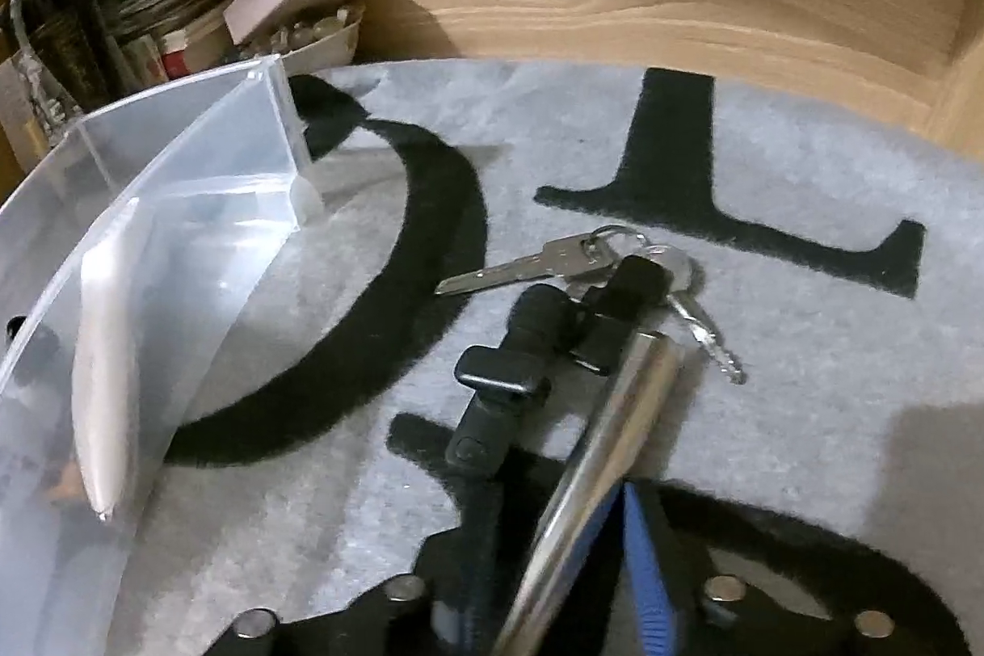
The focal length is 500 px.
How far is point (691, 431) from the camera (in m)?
0.14
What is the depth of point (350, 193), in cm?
20.2
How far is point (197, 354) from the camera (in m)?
0.15
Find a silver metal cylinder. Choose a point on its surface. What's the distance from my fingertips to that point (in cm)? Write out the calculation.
Where the fingertips would meet: pixel (563, 513), depth: about 12.9 cm
Silver metal cylinder: pixel (619, 426), depth: about 12.5 cm
Forward = object depth - fingertip depth = 12.5 - 12.9 = -0.4 cm
Right of the fingertips: about 1.4 cm
Down from the fingertips: about -2.4 cm
Distance = sqrt(forward^2 + right^2 + down^2) = sqrt((-0.4)^2 + 1.4^2 + (-2.4)^2) = 2.8 cm
